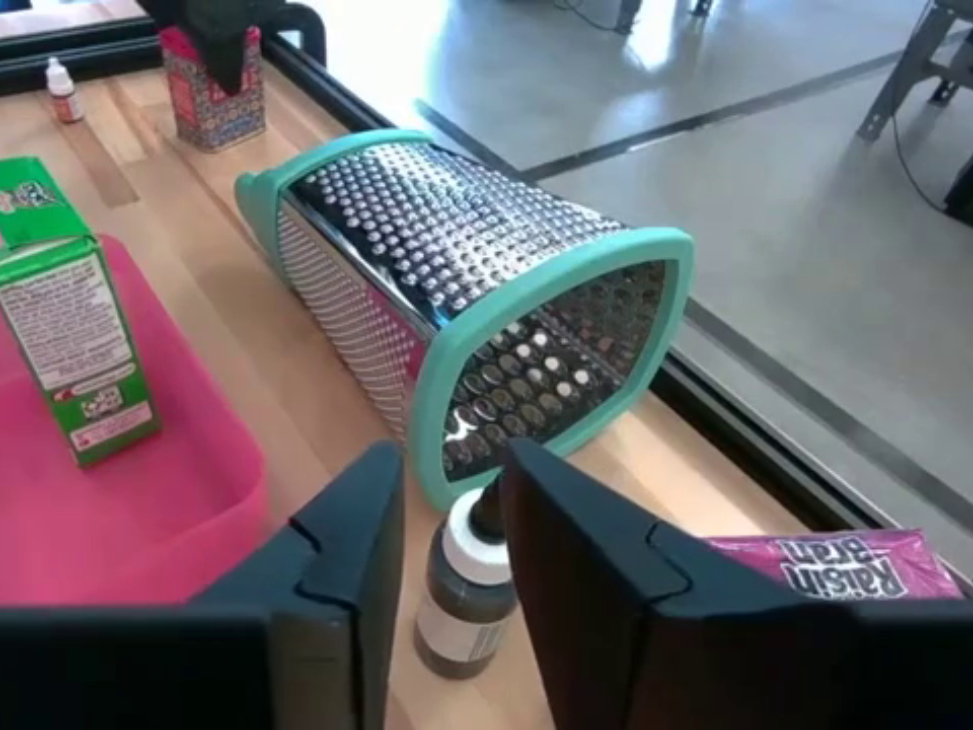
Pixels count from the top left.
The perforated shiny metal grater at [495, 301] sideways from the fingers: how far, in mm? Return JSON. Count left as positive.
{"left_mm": -23}
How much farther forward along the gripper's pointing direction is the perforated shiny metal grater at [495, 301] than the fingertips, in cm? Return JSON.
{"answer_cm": 13.6}
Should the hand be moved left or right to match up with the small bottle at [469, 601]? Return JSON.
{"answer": "right"}
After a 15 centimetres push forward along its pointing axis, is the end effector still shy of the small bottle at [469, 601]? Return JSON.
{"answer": false}
